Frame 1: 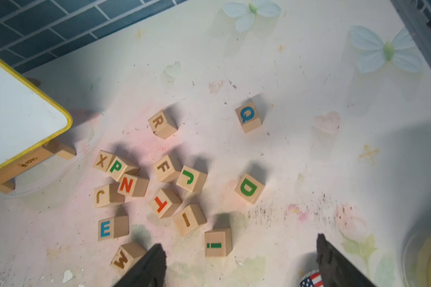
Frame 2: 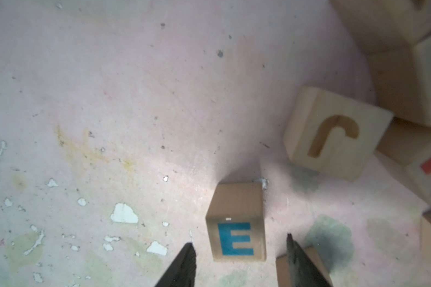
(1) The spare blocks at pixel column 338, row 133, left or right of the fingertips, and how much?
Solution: right: 3.9 centimeters
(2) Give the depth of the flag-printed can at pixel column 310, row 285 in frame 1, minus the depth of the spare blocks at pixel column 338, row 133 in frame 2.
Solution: 13.4 centimeters
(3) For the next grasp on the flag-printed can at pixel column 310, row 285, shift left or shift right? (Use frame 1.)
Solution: right
